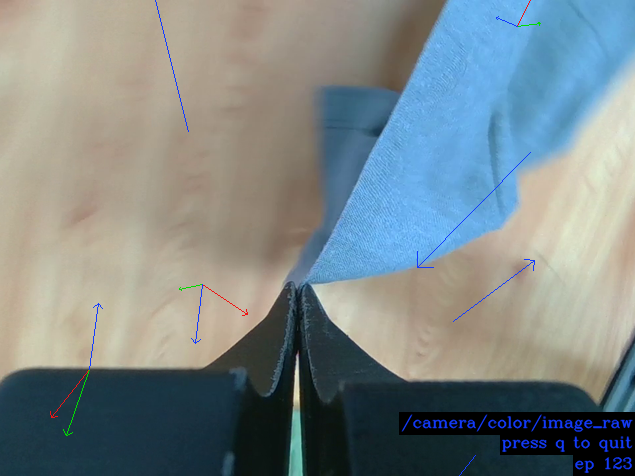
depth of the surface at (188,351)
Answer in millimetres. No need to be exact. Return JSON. {"answer_mm": 342}
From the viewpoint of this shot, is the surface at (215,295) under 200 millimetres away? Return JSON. {"answer": false}
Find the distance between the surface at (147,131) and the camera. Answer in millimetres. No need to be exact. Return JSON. {"answer_mm": 304}
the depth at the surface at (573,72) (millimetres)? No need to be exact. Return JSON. {"answer_mm": 307}
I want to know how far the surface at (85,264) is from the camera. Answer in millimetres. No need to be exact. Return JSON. {"answer_mm": 321}
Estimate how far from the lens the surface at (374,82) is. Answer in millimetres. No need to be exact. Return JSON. {"answer_mm": 307}
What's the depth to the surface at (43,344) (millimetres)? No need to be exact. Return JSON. {"answer_mm": 332}
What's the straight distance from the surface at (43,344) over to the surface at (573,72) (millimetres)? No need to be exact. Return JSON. {"answer_mm": 447}
